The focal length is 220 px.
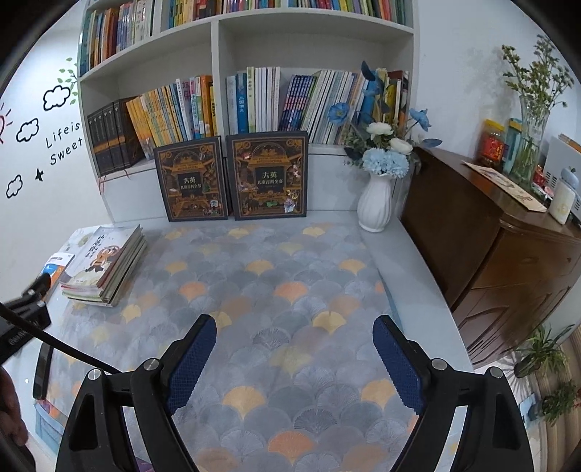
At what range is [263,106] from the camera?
19.03 inches

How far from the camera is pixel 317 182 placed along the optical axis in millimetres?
585

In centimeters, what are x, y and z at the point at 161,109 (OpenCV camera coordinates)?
(-37.3, -41.8, 44.8)

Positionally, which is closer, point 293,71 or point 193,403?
point 193,403

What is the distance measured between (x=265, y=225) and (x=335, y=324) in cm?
33.0

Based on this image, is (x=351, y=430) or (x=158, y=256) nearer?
(x=351, y=430)

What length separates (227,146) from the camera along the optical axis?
473 mm

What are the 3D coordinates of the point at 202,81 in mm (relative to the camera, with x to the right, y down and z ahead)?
(-239, -462, 418)

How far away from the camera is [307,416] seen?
24.1 cm

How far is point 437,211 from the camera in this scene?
424 mm

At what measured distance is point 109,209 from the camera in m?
0.592

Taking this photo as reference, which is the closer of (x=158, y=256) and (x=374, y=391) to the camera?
(x=374, y=391)

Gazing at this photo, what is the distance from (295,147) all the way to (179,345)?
1.668 ft

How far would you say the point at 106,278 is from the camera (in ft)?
1.113

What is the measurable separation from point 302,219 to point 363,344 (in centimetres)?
38.1

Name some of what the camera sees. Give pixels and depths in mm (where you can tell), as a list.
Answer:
- bookshelf (218, 43)
- wooden cabinet (490, 254)
- desk (407, 254): 494 mm

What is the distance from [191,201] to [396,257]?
0.557m

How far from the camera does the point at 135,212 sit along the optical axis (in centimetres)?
61.3
